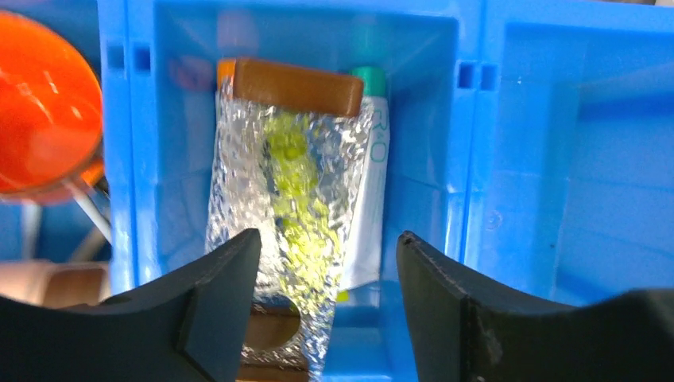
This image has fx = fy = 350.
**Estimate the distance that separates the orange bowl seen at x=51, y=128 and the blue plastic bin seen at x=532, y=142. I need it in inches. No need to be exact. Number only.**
14

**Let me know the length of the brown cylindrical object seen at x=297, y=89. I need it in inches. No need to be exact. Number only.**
2

